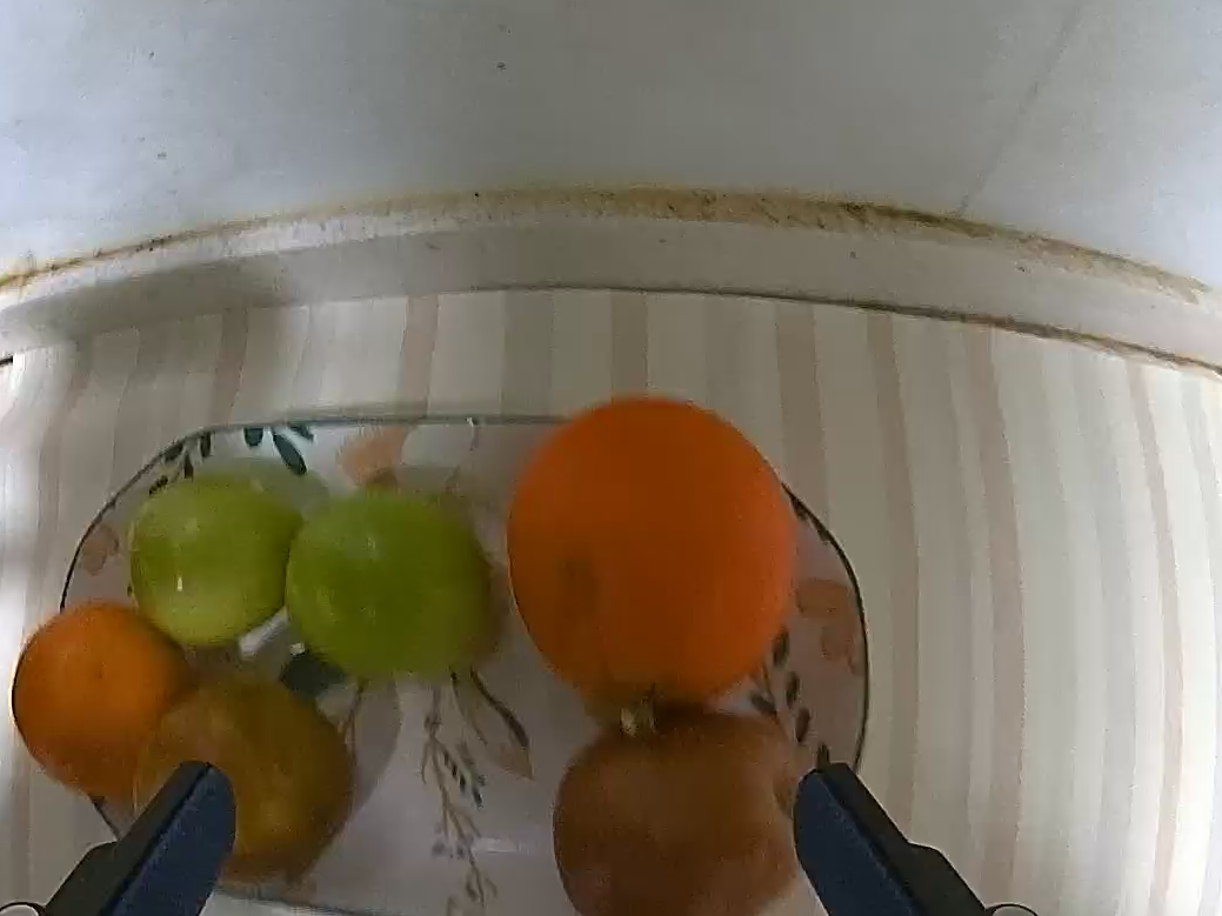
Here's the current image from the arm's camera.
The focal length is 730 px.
For the longest reach from an image edge to the green apple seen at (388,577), should the arm enter from the left or right edge?
Answer:
right
Suppose the image is cut down the middle and the two halves trade places. Would the green apple then sit in the left-hand half?
Answer:
no
